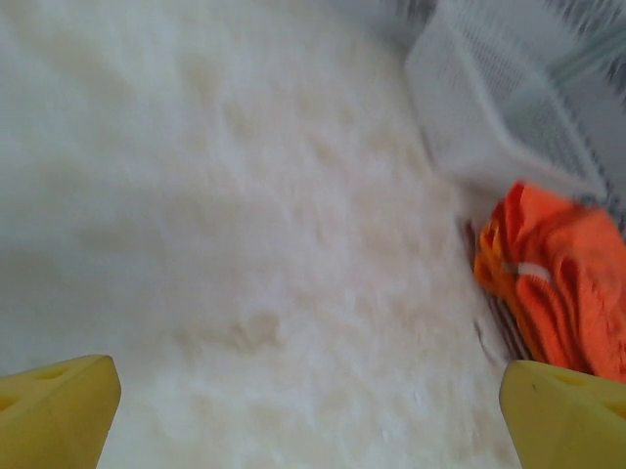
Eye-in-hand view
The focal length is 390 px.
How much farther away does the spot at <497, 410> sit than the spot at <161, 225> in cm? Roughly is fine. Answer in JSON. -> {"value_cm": 13}
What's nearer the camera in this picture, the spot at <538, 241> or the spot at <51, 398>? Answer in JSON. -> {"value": "spot at <51, 398>"}
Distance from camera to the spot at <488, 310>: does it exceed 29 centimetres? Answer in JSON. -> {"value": true}
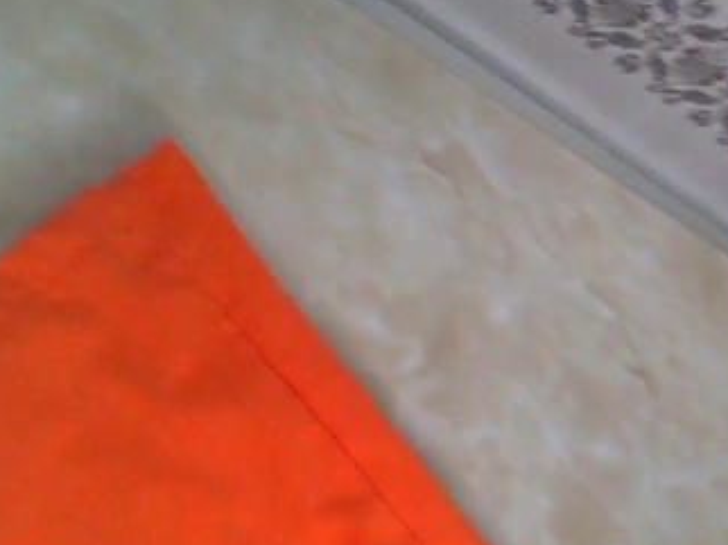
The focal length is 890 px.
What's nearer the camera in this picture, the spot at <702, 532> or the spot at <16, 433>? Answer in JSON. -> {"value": "spot at <16, 433>"}
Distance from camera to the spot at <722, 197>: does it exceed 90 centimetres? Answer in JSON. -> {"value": false}
